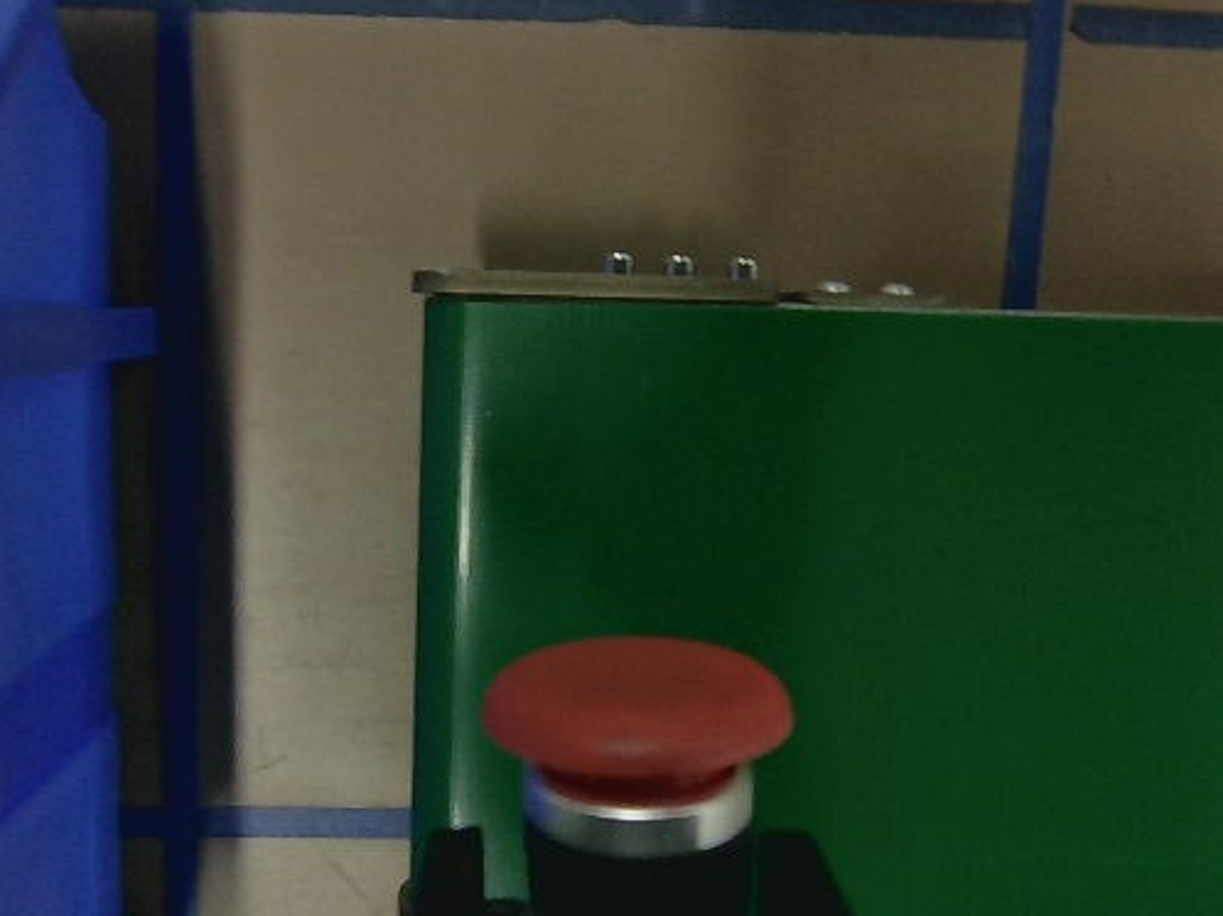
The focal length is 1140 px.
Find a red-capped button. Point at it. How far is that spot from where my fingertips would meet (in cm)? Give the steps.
Where the fingertips would meet: pixel (637, 897), depth ≈ 16.0 cm
Red-capped button: pixel (627, 718), depth ≈ 14.9 cm
Ahead = object depth - fingertip depth = 14.9 - 16.0 = -1.1 cm
Right of the fingertips ≈ -0.2 cm
Down from the fingertips ≈ -2.7 cm
Straight-line distance = √(ahead² + right² + down²) = √((-1.1)² + (-0.2)² + (-2.7)²) = 2.9 cm
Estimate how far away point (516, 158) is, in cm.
31.8
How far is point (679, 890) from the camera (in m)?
0.14
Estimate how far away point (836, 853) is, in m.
0.27
